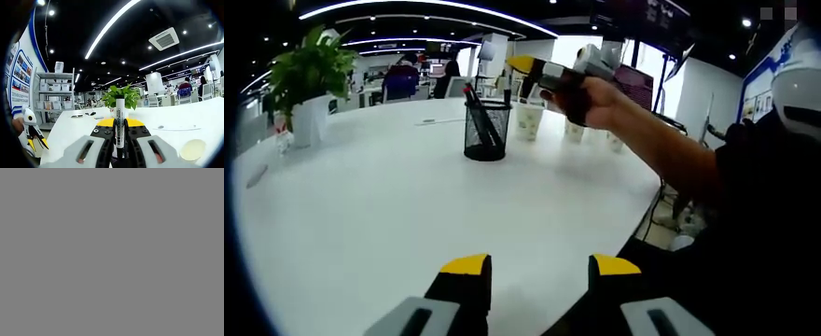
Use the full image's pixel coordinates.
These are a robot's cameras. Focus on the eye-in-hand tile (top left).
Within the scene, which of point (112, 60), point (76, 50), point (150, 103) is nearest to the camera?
point (76, 50)

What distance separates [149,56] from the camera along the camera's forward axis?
3231mm

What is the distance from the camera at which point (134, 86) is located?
5437mm

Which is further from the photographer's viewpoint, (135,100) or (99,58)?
(99,58)

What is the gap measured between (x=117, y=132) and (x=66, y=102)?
251.5cm

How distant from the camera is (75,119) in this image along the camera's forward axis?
2.261 feet

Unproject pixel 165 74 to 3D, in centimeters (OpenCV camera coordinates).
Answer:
(398.8, -92.3, 522.9)

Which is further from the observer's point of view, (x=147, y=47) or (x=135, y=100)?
(x=147, y=47)

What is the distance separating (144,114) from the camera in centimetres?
69.4

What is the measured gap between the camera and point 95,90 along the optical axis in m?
5.395

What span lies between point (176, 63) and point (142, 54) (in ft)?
10.379

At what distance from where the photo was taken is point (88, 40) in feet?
6.604

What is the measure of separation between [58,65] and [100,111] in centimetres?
221.5

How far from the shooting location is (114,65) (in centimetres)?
401.6

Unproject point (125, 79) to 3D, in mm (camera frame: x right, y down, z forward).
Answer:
(541, -424, 5439)

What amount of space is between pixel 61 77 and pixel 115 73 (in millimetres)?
3292

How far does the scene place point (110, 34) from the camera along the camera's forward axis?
75.43 inches

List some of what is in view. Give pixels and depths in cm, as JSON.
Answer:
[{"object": "plant", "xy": [131, 97], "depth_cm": 65.5}, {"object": "white whiteboard marker", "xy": [120, 109], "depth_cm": 11.4}]
